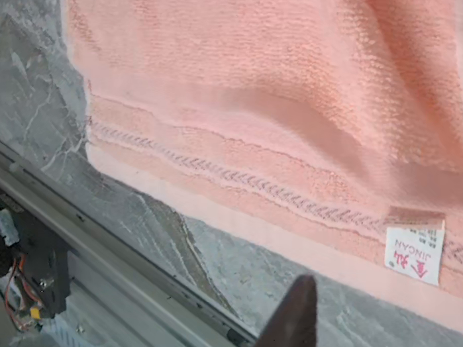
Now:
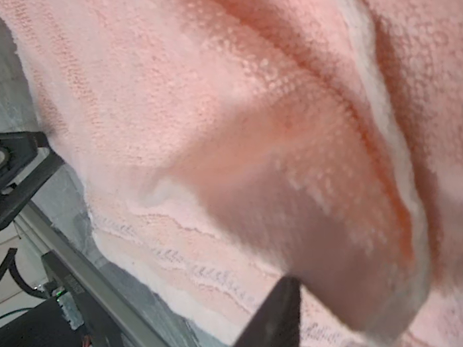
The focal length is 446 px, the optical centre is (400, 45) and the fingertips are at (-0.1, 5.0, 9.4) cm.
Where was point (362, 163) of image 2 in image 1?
[444, 99]
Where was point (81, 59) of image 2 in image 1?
out of view
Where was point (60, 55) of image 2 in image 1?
out of view
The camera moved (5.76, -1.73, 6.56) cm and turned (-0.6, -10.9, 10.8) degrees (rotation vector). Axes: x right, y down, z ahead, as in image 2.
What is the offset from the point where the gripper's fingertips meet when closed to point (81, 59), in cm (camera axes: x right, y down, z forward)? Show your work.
Same point in image 1: out of view, so can't triangulate
Depth ~ 19.3 cm
Right of the camera = (x - centre x) * depth / focal length = (81 - 400) * 19.3 / 446 = -13.8 cm
Down from the camera = (y - centre y) * depth / focal length = (59 - 45) * 19.3 / 446 = 0.6 cm
Offset = (right, down, depth) - fingertips = (-13.8, 0.6, 19.3) - (-0.1, 5.0, 9.4) = (-13.7, -4.4, 9.9) cm
Is that point where the fingertips would close? no
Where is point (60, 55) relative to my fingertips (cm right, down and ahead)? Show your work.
Same point in image 1: out of view, so can't triangulate
Depth ~ 21.2 cm
Right of the camera = (x - centre x) * depth / focal length = (60 - 400) * 21.2 / 446 = -16.2 cm
Down from the camera = (y - centre y) * depth / focal length = (55 - 45) * 21.2 / 446 = 0.5 cm
Offset = (right, down, depth) - fingertips = (-16.2, 0.5, 21.2) - (-0.1, 5.0, 9.4) = (-16.1, -4.5, 11.8) cm
Is that point where the fingertips would close? no
